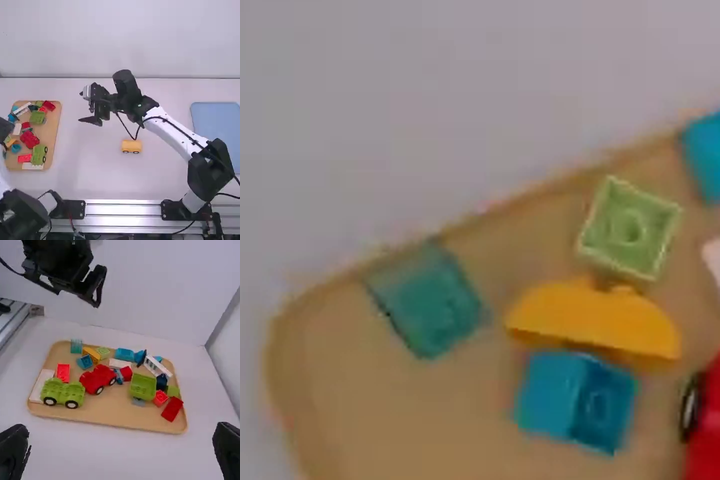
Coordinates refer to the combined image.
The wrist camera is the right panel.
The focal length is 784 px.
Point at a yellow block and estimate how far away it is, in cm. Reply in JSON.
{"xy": [595, 324], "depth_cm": 28.6}
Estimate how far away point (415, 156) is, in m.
0.33
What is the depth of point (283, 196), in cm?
32.0
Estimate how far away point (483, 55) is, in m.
0.34
